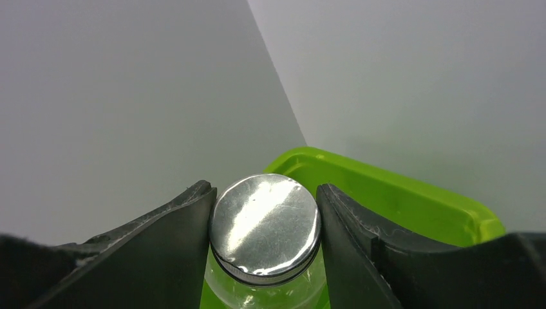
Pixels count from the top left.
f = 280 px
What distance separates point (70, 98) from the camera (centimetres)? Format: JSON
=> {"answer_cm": 36.9}
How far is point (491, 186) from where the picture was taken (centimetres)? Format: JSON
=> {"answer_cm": 35.9}
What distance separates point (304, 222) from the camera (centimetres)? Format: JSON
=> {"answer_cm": 12.5}
